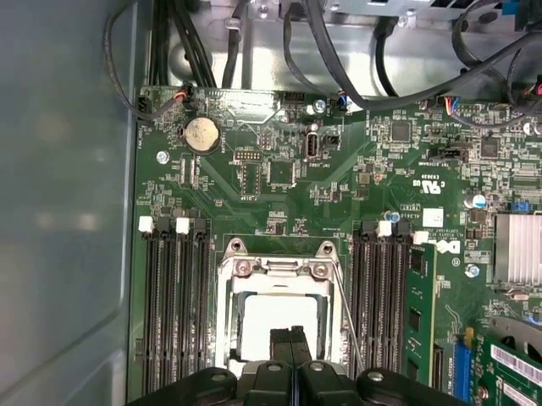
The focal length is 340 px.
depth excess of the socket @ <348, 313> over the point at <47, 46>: 81 millimetres
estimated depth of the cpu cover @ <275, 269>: 199 millimetres
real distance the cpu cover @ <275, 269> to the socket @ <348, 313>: 52 millimetres
